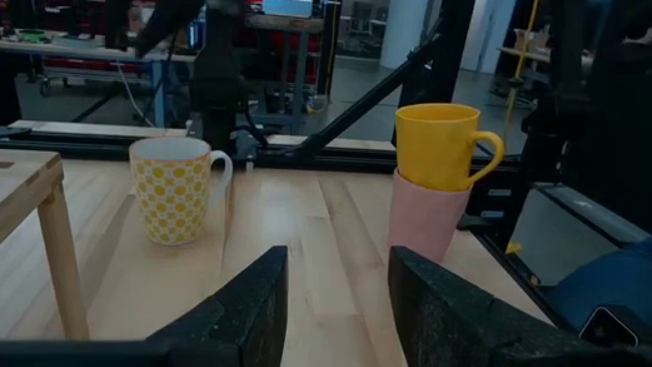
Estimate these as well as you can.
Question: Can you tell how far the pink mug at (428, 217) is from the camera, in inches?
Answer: Estimated at 18in.

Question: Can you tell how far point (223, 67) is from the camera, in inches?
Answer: Estimated at 24in.

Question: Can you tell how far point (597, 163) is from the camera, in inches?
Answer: Estimated at 111in.

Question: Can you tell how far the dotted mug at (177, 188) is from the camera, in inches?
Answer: Estimated at 16in.

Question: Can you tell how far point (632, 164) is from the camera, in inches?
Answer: Estimated at 101in.

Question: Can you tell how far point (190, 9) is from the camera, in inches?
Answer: Estimated at 15in.

